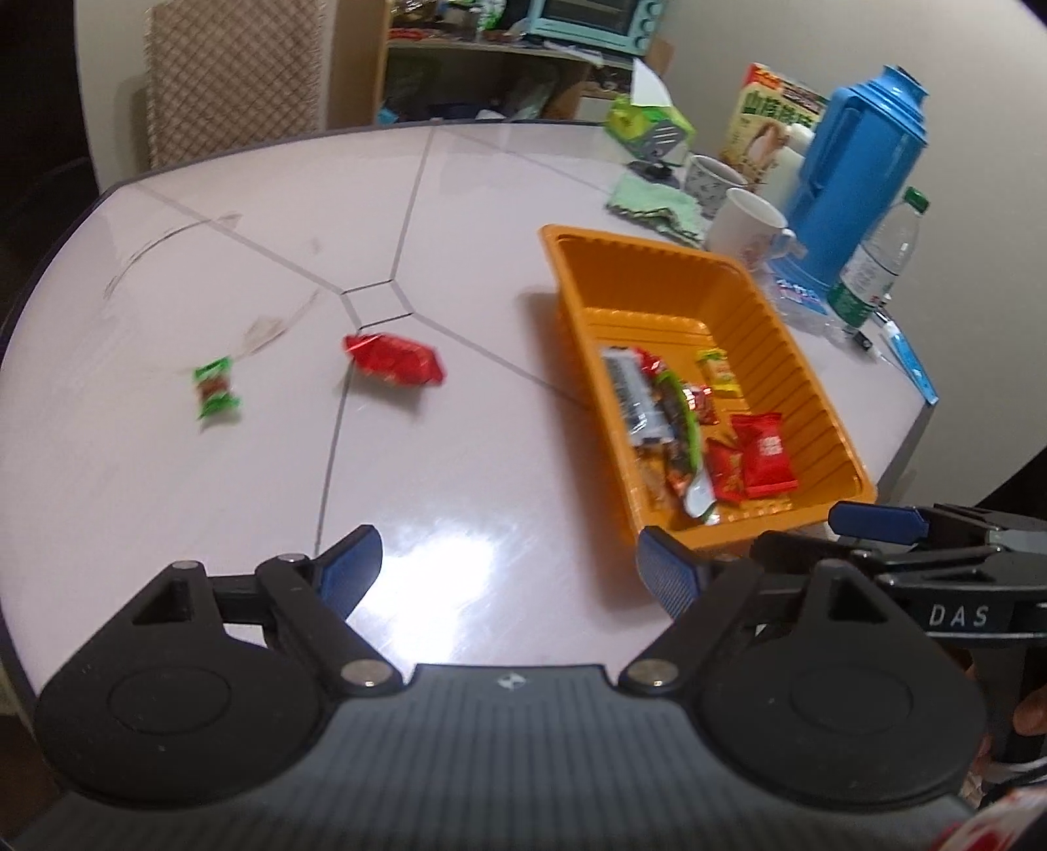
Operator: If the left and right halves of the photo were swapped, would the blue thermos end up in the right half?
Robot: no
Operator: If this photo were printed on thin paper and viewed through the back against a light, would the blue thermos appear to the right or left of the small green candy seen at column 214, row 388?
Robot: left
Operator: If a radar at the camera scanned the scene, which of the small green candy seen at column 214, row 388 or the blue thermos would give the longer echo delay?
Robot: the blue thermos
Operator: Going by the picture, should the small green candy seen at column 214, row 388 be shifted left or right to make it more off-centre?
Robot: left
